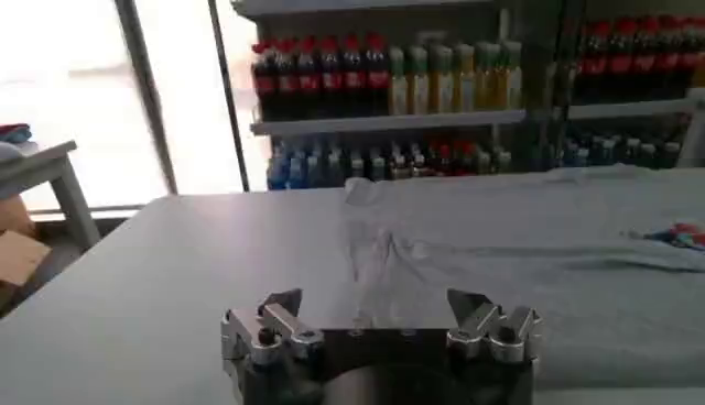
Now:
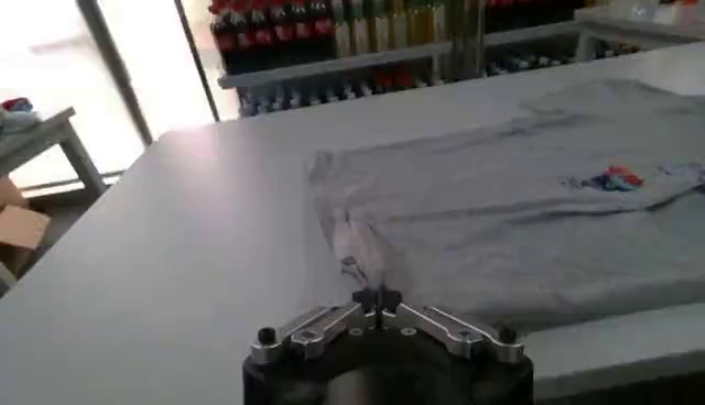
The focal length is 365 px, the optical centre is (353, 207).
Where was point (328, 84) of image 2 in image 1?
[375, 142]
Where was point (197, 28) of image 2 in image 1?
[236, 68]
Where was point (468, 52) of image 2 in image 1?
[545, 124]
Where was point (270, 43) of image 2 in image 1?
[315, 90]
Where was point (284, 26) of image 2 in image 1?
[333, 74]
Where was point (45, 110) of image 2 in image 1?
[46, 141]
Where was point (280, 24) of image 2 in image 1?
[329, 71]
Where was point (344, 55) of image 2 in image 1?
[398, 113]
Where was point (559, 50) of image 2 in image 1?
[648, 130]
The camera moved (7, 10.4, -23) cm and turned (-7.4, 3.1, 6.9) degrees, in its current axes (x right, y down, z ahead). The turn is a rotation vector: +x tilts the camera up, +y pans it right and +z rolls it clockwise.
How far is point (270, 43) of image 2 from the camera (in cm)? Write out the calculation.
Match in image 1: (315, 90)
Lens distortion: small
With the camera's turn undone = (315, 90) rotated by (7.4, -3.1, -6.9) degrees = (275, 41)
Parallax in x = 275 - 270 = 5 px, too small to triangulate
Estimated depth: about 131.8 cm
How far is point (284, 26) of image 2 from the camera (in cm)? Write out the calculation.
Match in image 1: (333, 74)
Lens distortion: small
With the camera's turn undone = (333, 74) rotated by (7.4, -3.1, -6.9) degrees = (292, 22)
Parallax in x = 292 - 284 = 8 px, too small to triangulate
Estimated depth: about 129.7 cm
